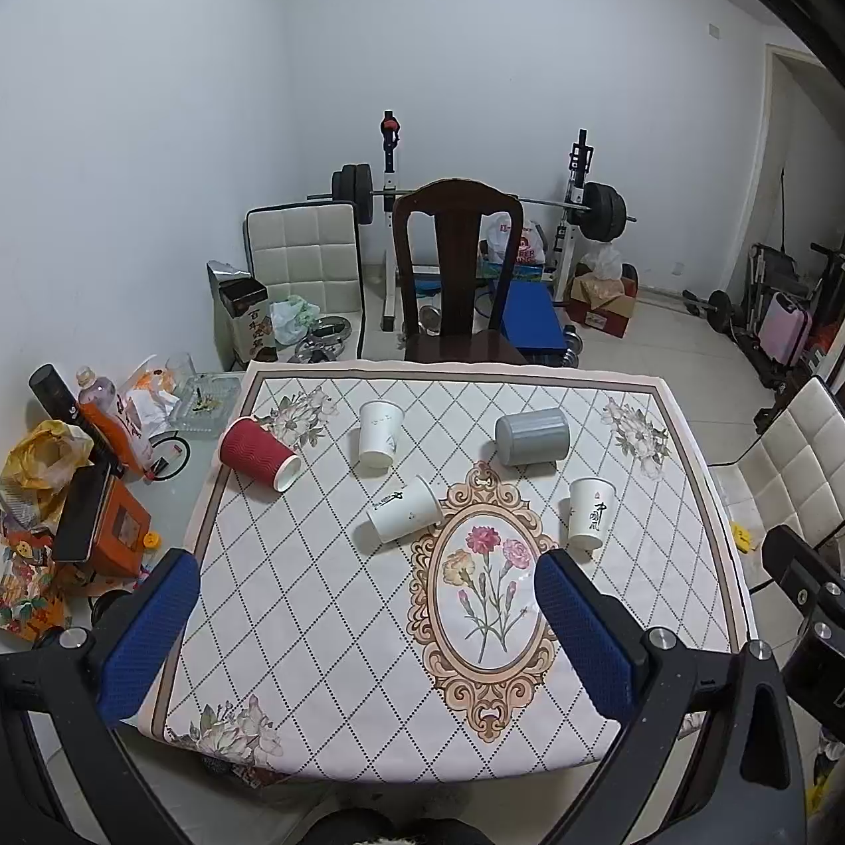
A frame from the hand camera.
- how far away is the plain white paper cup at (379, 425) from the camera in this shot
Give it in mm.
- Roughly 555 mm
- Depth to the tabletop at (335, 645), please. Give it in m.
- Roughly 0.406 m
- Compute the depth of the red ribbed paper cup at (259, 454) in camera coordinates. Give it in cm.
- Roughly 52.7 cm
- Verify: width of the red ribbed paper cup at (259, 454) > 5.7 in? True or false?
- False
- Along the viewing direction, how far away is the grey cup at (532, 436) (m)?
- Roughly 0.508 m
